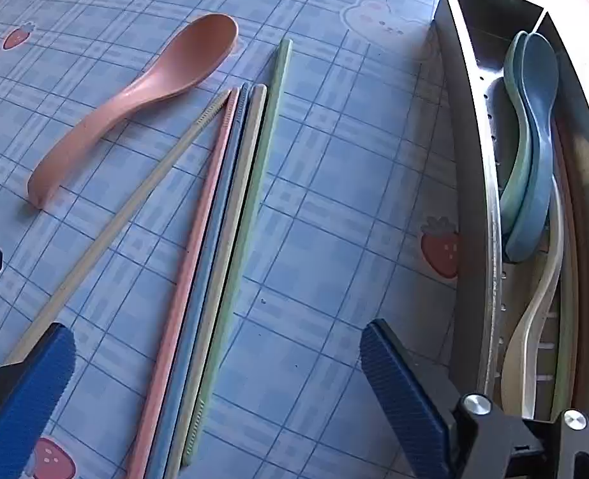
the steel tray seen at (467, 149) z distance from camera (inches) = 7
measured depth of point (381, 286) (inches) = 7
point (183, 456) depth (from camera) (inches) = 5
point (501, 119) z-depth (inches) = 8
line length the steel tray seen at (467, 149) to point (183, 456) (inches) = 7
